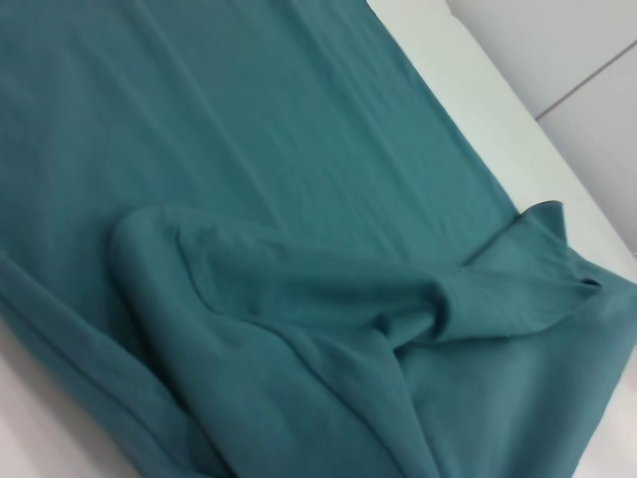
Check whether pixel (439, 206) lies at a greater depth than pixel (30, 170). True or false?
True.
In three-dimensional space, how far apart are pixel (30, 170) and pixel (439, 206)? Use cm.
31.7 cm.
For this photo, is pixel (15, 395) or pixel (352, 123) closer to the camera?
Pixel (15, 395).
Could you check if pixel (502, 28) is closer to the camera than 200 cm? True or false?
True.
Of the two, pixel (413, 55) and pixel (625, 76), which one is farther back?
Pixel (625, 76).
